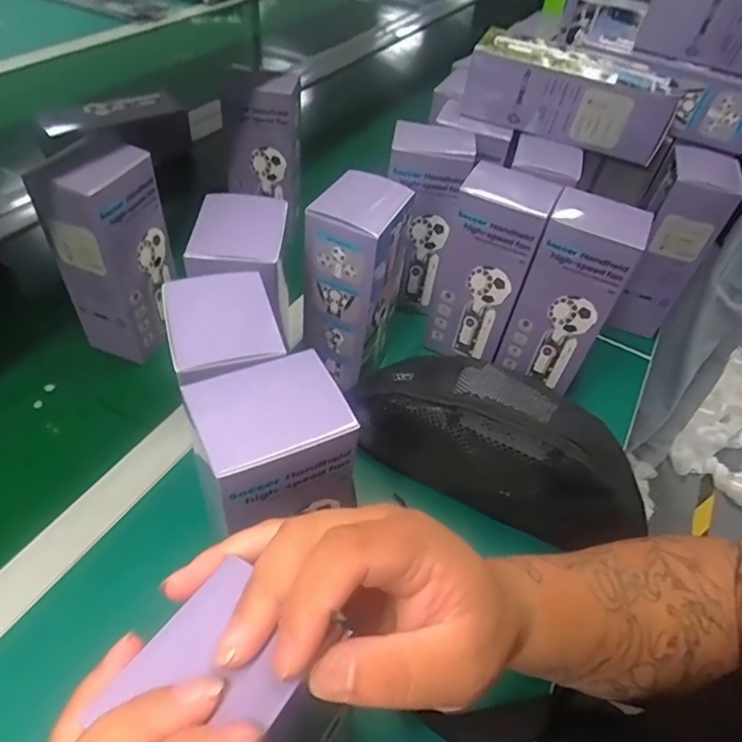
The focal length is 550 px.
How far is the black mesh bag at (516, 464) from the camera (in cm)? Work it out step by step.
Edge pixels: (354, 390), (647, 532)
True size ≈ 28.4 cm
Size in the image = √((647 − 354)² + (532 − 390)²) = 326 px
Depth = focal length × true size / size in the image = 550 × 28.4 / 326 = 47.9 cm
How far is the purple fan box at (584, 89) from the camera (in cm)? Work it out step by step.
Edge pixels: (468, 66), (671, 123)
True size ≈ 20.8 cm
Size in the image = √((671 − 468)² + (123 − 66)²) = 211 px
Depth = focal length × true size / size in the image = 550 × 20.8 / 211 = 54.2 cm
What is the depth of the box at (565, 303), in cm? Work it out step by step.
Edge pixels: (624, 203), (546, 386)
True size ≈ 19.1 cm
Size in the image = √((624 − 546)² + (386 − 203)²) = 199 px
Depth = focal length × true size / size in the image = 550 × 19.1 / 199 = 52.8 cm
